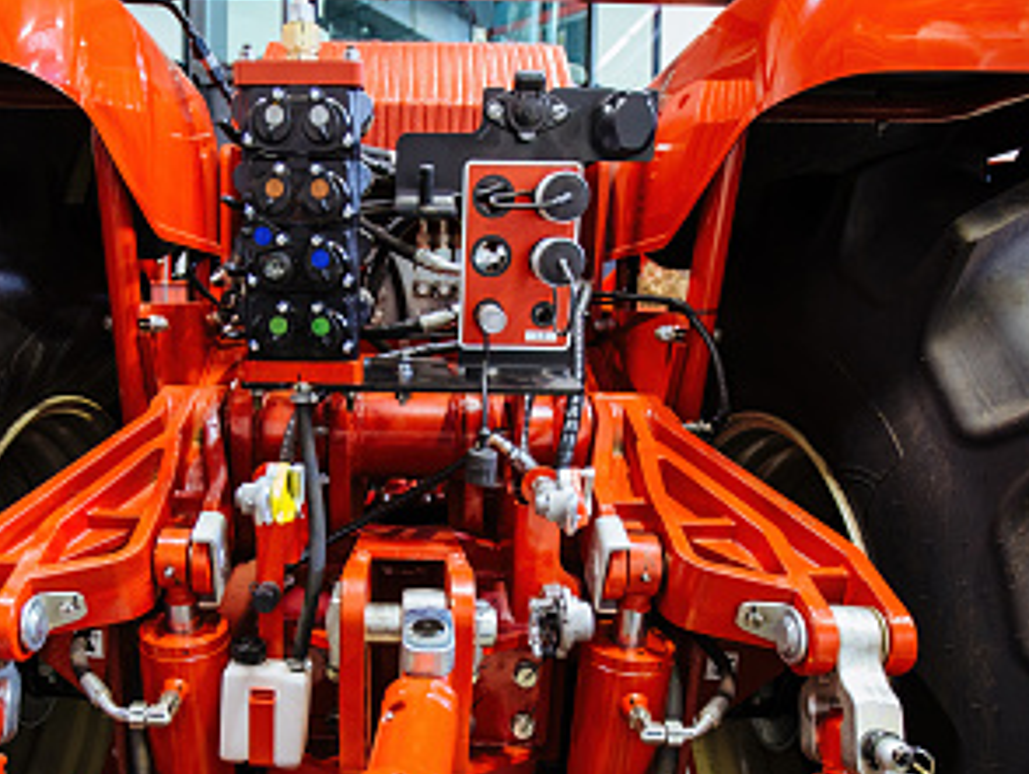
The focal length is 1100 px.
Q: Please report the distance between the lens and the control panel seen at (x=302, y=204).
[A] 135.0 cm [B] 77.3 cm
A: A
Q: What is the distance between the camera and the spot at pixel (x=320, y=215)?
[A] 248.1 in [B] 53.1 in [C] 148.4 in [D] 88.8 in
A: B
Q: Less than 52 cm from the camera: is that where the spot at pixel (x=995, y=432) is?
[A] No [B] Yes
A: A
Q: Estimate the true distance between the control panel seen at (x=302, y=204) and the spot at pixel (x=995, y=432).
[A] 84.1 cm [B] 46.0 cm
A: A
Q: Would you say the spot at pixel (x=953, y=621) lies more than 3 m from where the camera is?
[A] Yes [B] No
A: B
